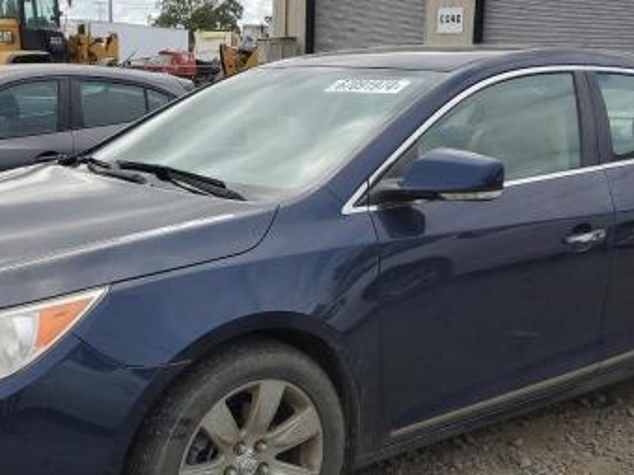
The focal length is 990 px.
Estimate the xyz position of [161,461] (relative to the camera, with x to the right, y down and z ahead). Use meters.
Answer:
(-0.42, 0.60, 2.59)

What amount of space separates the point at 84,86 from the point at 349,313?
193 inches

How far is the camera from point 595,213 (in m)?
3.68

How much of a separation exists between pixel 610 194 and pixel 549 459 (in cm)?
104

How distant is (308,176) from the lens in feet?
10.4

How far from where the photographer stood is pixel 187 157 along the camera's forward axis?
3607 mm

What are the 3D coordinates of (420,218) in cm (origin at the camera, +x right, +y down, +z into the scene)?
(33, -6, 316)

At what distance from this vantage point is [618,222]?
3761 mm

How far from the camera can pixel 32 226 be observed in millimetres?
2892

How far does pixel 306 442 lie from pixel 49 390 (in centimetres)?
86

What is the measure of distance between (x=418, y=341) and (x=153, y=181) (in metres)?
1.05

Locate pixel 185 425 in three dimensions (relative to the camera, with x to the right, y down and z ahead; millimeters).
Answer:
(-354, 506, 2621)

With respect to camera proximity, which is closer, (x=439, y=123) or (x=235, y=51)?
(x=439, y=123)

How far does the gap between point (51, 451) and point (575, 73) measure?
2.50 meters

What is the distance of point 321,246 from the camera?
2.92 metres

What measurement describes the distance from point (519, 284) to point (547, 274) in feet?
0.49

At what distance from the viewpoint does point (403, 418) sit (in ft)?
10.5

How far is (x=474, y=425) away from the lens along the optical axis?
3.44 m

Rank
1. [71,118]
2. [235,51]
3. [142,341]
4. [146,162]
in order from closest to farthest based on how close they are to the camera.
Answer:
[142,341], [146,162], [71,118], [235,51]

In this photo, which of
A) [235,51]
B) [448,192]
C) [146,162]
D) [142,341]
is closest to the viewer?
[142,341]

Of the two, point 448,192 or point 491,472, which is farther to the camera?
point 491,472

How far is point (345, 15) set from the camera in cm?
2027
